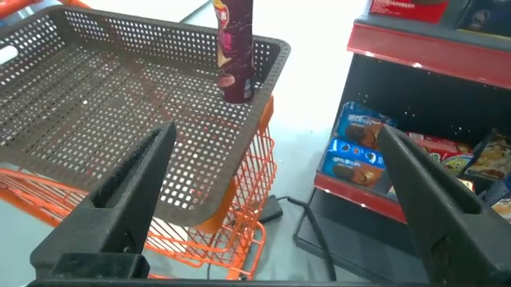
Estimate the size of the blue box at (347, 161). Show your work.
Actual size ≈ 14.2 cm
Edge pixels: (326, 155), (382, 172)
Size in the image = √((382 - 326)² + (172 - 155)²) = 59 px
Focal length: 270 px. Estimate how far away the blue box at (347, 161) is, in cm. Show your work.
Distance from the camera = focal length · actual size / size in the image = 270 · 14.2 / 59 = 65.0 cm
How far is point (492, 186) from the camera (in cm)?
60.8
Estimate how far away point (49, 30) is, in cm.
54.7
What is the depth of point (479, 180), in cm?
64.0
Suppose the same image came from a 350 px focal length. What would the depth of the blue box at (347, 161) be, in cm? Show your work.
Distance from the camera = focal length · actual size / size in the image = 350 · 14.2 / 59 = 84.2 cm
